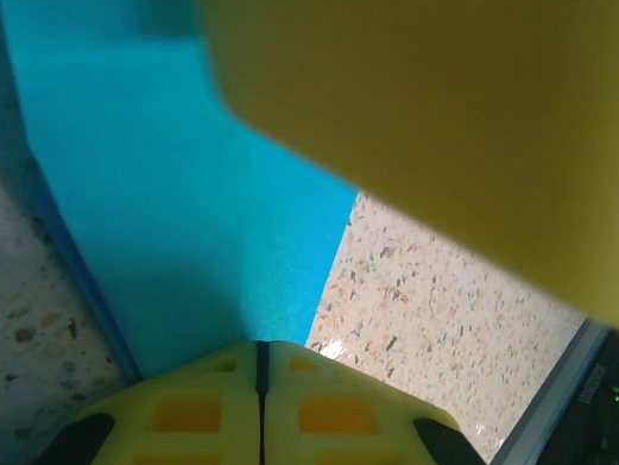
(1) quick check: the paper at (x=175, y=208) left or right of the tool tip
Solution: Left, judging by the image.
